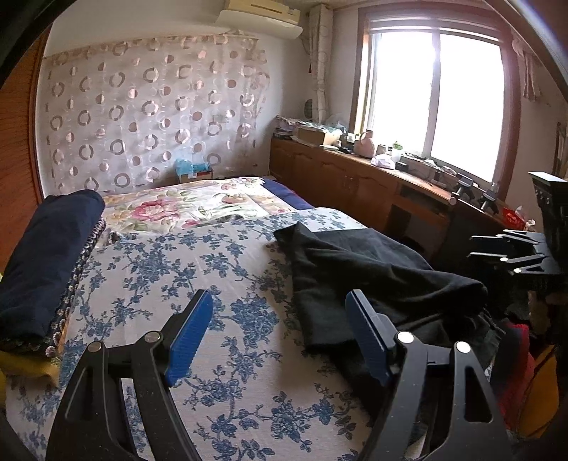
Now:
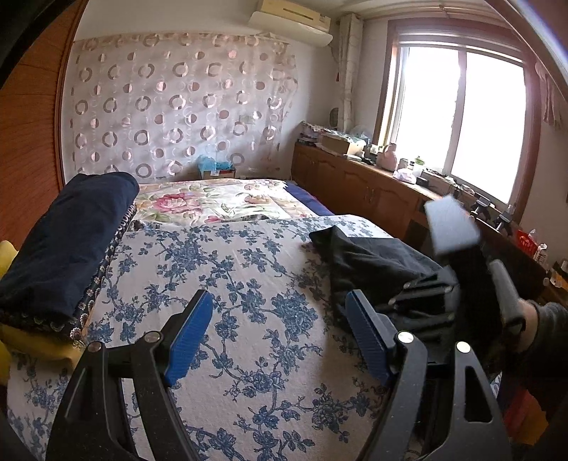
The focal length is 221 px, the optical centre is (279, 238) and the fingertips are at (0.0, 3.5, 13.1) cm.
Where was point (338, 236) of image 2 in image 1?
[300, 233]
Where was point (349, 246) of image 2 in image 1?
[311, 243]
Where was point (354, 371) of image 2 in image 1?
[317, 376]
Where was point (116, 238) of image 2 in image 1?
[83, 256]
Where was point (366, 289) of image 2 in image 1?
[332, 286]
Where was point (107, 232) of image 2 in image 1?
[70, 253]
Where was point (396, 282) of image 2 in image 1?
[363, 277]
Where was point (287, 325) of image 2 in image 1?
[246, 331]
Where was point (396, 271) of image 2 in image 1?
[362, 264]
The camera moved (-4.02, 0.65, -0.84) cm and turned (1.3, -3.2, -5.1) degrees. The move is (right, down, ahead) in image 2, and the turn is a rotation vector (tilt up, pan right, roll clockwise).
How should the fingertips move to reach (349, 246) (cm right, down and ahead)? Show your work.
In image 1: (311, 243)
Lens distortion: too large to triangulate
Depth ≈ 31.5 cm
Right of the camera ≈ 10.3 cm
Down from the camera ≈ 1.2 cm
Offset = (right, down, depth) - fingertips = (10.3, 1.2, 31.5) - (0.0, 3.5, 13.1) = (10.3, -2.3, 18.4) cm
Between the fingers? no
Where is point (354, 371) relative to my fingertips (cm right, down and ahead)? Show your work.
In image 1: (317, 376)
Lens distortion: too large to triangulate
Depth ≈ 17.8 cm
Right of the camera ≈ 7.4 cm
Down from the camera ≈ 13.0 cm
Offset = (right, down, depth) - fingertips = (7.4, 13.0, 17.8) - (0.0, 3.5, 13.1) = (7.4, 9.5, 4.7) cm
Between the fingers? no
